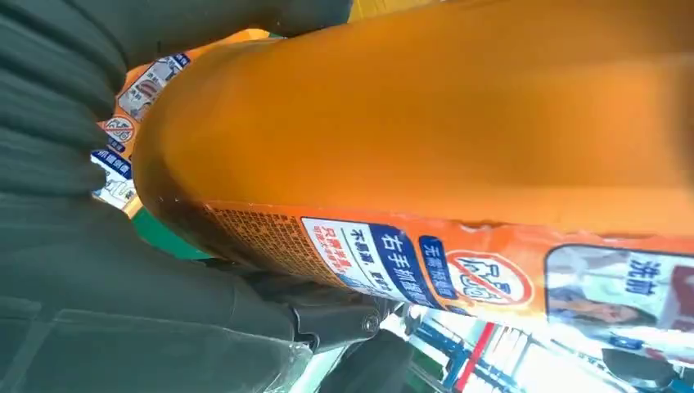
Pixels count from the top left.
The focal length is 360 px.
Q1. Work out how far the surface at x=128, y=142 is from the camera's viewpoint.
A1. 20.1 centimetres

